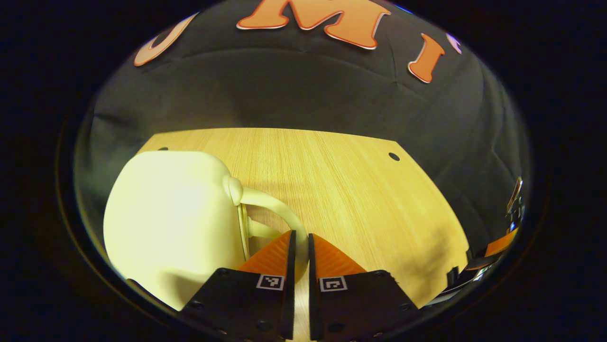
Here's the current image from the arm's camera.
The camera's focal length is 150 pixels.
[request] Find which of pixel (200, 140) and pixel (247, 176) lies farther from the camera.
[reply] pixel (200, 140)
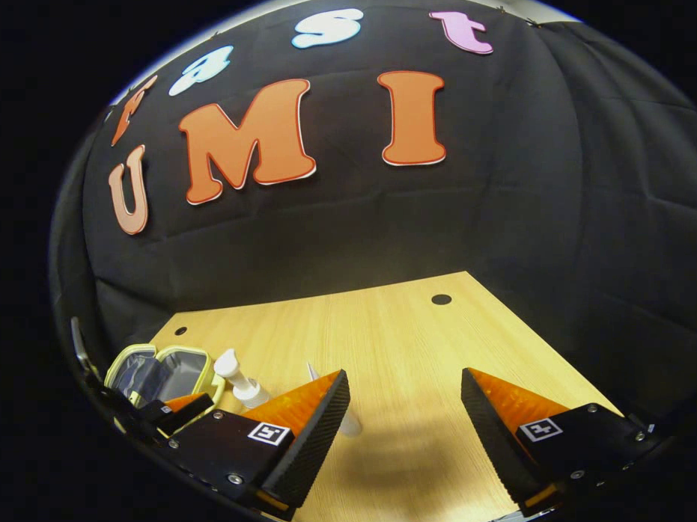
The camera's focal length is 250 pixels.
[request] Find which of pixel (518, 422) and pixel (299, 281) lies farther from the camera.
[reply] pixel (299, 281)
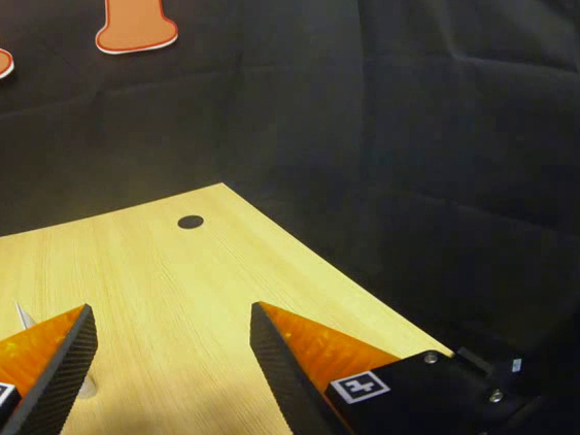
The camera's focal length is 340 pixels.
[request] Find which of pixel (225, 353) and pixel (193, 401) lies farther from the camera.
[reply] pixel (225, 353)
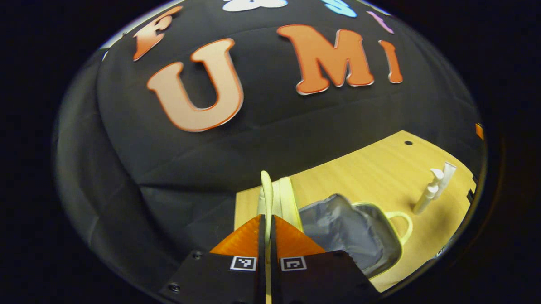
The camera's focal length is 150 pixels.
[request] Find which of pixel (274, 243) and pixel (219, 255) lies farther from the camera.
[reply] pixel (274, 243)
